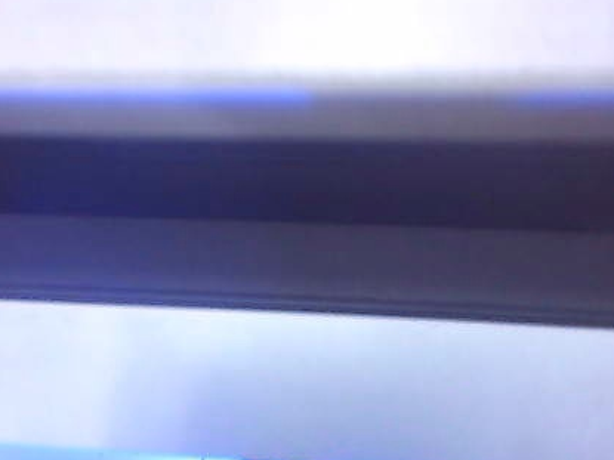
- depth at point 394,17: 2.6 in.
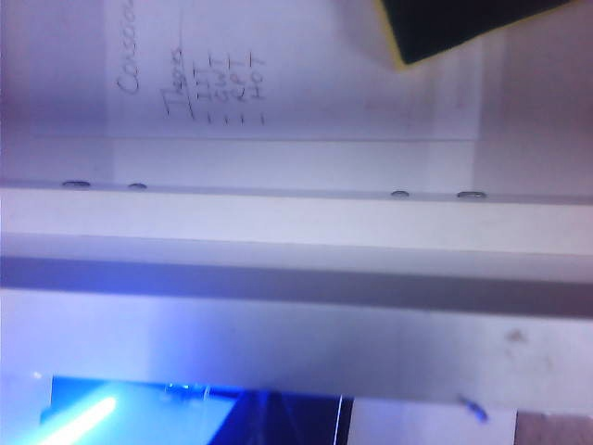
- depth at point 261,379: 3.7 in.
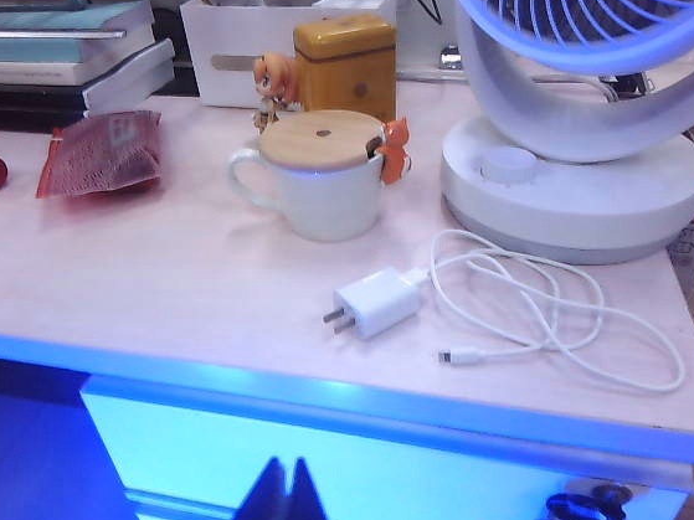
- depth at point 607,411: 12.7 in.
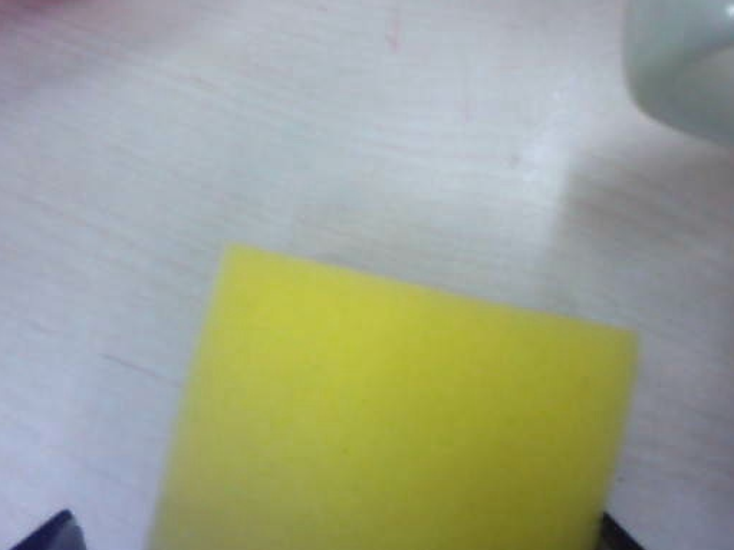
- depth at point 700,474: 4.7 in.
